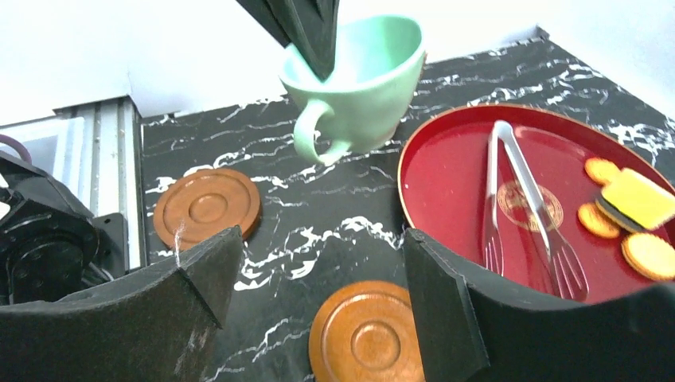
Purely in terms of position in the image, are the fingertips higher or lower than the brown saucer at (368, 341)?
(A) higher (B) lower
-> A
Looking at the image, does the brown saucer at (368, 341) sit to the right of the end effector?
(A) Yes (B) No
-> A
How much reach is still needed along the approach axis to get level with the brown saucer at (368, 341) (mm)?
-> 7 millimetres
